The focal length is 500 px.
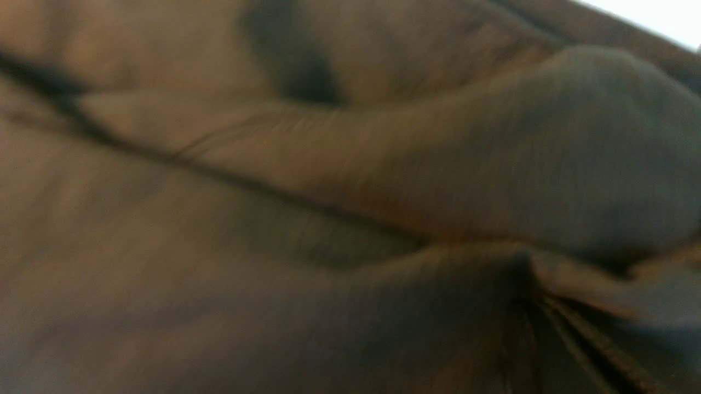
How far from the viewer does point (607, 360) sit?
0.297ft

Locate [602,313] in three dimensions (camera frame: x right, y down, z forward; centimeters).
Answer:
(5.4, 2.4, 10.6)

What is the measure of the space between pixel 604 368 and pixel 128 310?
0.391ft

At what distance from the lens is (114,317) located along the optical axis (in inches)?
5.55

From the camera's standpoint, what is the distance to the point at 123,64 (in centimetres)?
16.7

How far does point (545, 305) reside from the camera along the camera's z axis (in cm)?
11.3

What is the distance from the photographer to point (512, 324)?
0.372ft

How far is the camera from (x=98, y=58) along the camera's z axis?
16.9cm

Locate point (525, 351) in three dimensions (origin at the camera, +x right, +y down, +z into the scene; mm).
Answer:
(36, 31, 104)

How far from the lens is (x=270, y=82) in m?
0.155

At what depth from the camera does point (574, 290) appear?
0.359 feet

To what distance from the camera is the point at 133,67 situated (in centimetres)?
16.6

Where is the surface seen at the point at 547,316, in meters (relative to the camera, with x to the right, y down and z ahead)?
(0.041, 0.024, 0.104)
